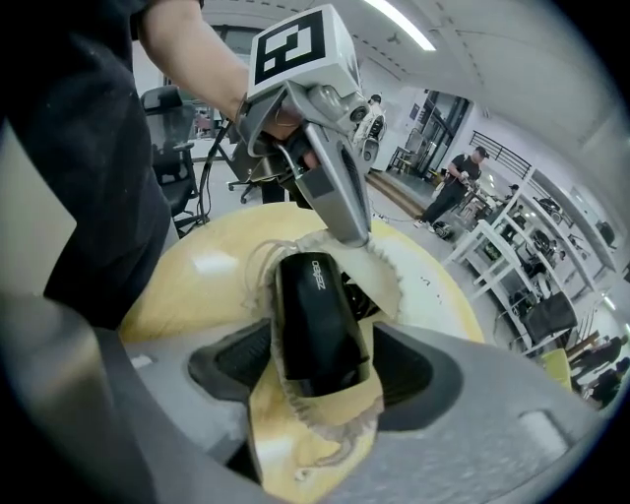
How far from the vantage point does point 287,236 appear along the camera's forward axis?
23.2 centimetres

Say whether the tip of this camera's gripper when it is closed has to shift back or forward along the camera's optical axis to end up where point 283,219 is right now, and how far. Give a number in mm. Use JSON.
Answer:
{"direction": "forward", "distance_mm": 150}

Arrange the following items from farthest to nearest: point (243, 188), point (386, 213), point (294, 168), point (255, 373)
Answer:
point (386, 213) → point (243, 188) → point (294, 168) → point (255, 373)

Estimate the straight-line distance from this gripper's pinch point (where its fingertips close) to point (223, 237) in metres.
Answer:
0.18

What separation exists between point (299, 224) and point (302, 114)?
0.19 metres

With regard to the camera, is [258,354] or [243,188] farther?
[243,188]

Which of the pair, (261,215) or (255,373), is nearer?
(255,373)

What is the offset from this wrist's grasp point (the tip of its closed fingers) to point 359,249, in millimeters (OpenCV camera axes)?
(44, -51, 26)

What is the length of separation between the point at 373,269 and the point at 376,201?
2747 mm

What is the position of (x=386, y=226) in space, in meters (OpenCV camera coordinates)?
(0.167, -0.052, 0.352)

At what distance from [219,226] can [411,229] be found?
8.264ft

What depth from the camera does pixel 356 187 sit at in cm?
14.0

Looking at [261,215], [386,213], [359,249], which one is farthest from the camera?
[386,213]

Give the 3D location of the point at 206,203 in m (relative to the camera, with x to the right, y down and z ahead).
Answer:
(-1.240, -0.482, 1.353)

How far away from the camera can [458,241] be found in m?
2.12

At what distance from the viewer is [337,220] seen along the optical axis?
118 millimetres

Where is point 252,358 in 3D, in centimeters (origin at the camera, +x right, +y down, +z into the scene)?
(-4.3, 7.1, 7.6)

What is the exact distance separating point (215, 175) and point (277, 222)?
88.67 inches

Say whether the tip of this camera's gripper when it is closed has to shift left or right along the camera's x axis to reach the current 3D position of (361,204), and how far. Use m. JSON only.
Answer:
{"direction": "right", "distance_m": 0.049}

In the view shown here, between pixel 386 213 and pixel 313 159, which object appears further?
pixel 386 213

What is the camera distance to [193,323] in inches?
4.81

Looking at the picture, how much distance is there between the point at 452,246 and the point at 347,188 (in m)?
3.09

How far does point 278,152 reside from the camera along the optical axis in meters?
0.11

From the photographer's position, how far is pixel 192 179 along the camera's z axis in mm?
715

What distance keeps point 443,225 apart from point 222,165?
3.95m

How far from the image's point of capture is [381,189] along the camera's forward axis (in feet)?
9.86

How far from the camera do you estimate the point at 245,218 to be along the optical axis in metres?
0.24
